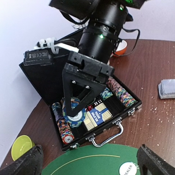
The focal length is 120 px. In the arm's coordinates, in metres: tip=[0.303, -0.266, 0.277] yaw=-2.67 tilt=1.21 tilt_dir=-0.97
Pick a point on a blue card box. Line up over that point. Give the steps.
Blue card box: at (96, 114)
Spot straight below the gripper: (123, 173)
Gap right in the image ≈ -0.062 m
Gap up in the image ≈ 0.193 m
Image right, in the arm's axes = (cos(yaw), sin(yaw)) = (cos(-2.67), sin(-2.67)) = (-0.891, -0.454)
Image up, in the arm's axes = (-sin(yaw), cos(yaw)) = (0.454, -0.891)
Move = gap right × image right + gap up × image up = -0.062 × (-0.891, -0.454) + 0.193 × (0.454, -0.891) = (0.143, -0.144) m
New position = tip + move = (0.303, -0.266) + (0.143, -0.144) = (0.446, -0.410) m
Length of the move = √(0.143² + (-0.144)²) = 0.203 m
Lined up before the move (within 0.02 m)? 0.203 ≥ 0.02, so no
